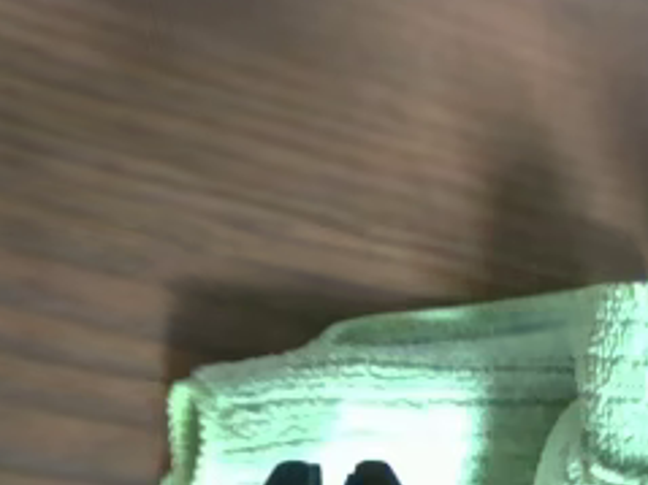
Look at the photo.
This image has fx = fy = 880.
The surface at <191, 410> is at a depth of 198 millimetres.
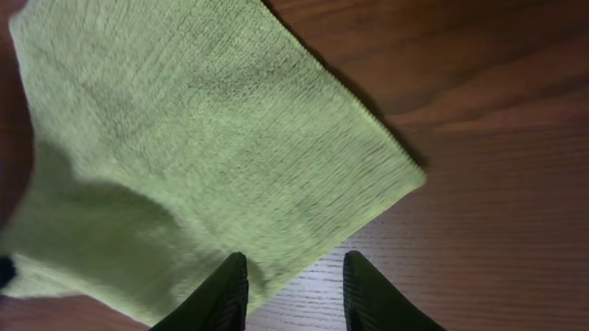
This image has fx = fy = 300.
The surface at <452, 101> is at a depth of 167 millimetres.
